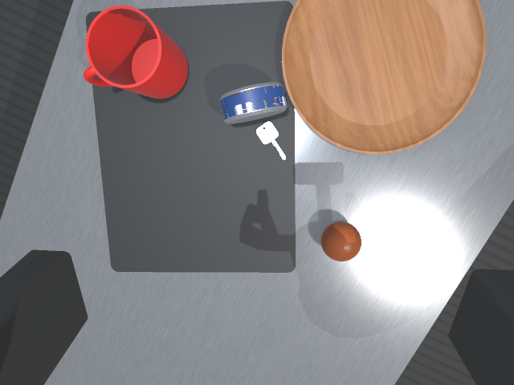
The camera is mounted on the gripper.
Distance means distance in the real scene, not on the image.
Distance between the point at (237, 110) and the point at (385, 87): 21 centimetres
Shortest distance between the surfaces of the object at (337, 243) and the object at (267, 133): 11 centimetres
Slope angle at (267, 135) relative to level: 0°
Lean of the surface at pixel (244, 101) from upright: 80°
